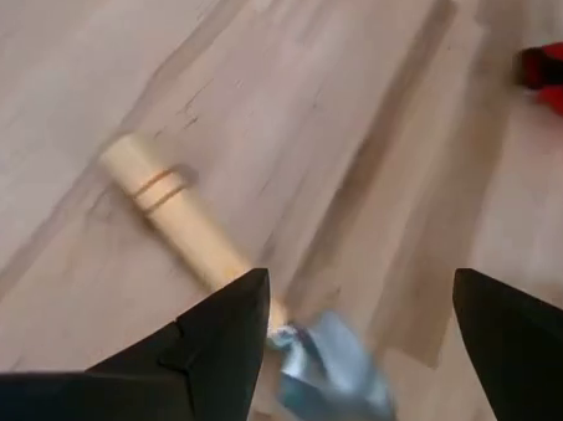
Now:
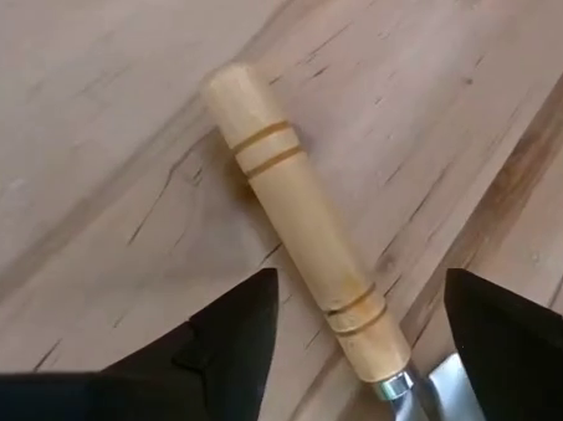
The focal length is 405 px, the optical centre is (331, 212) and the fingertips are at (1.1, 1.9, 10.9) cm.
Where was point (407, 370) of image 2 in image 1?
[289, 325]
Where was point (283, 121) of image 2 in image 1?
[166, 170]
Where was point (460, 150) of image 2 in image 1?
[314, 160]
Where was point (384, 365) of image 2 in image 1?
[271, 325]
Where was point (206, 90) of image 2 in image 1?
[101, 159]
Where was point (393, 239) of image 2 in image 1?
[271, 234]
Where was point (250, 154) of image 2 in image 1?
[145, 197]
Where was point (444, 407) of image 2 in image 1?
[321, 353]
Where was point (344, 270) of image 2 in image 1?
[229, 268]
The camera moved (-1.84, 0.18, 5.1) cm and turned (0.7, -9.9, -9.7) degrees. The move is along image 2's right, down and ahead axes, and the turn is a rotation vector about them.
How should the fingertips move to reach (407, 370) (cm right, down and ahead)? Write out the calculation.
Match in image 1: (289, 325)
Lens distortion: small
With the camera's turn undone = (289, 325) rotated by (-0.7, 9.9, 9.7) degrees = (340, 327)
Disparity in x = 340 − 407 = -67 px
Pixels from centre = 340 − 331 = 9 px
Depth = (focal length × move right − pixels from centre × move ahead) / disparity = (405 × (-1.84) − 9 × 5.1) / (-67) = (-745.2 − 45.9) / (-67) = -791.1 / (-67) = 11.8 cm
Right of the camera = (x − centre x) × depth / focal length = (407 − 331) × 11.8 / 405 = 2.2 cm
Down from the camera = (y − centre y) × depth / focal length = (370 − 212) × 11.8 / 405 = 4.6 cm
From the fingertips = (right, down, depth) − fingertips = (2.2, 4.6, 11.8) − (1.1, 1.9, 10.9) = (1.1, 2.7, 0.9) cm
Is that point where the fingertips would close? no
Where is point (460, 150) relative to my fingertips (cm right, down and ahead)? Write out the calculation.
Match in image 1: (314, 160)
Lens distortion: small
With the camera's turn undone = (314, 160) rotated by (-0.7, 9.9, 9.7) degrees = (393, 168)
Disparity in x = 393 − 460 = -67 px
Pixels from centre = 393 − 331 = 62 px
Depth = (focal length × move right − pixels from centre × move ahead) / disparity = (405 × (-1.84) − 62 × 5.1) / (-67) = (-745.2 − 316.2) / (-67) = -1061.4 / (-67) = 15.8 cm
Right of the camera = (x − centre x) × depth / focal length = (460 − 331) × 15.8 / 405 = 5.0 cm
Down from the camera = (y − centre y) × depth / focal length = (150 − 212) × 15.8 / 405 = -2.4 cm
From the fingertips = (right, down, depth) − fingertips = (5.0, -2.4, 15.8) − (1.1, 1.9, 10.9) = (3.9, -4.3, 4.9) cm
Is that point where the fingertips would close? no
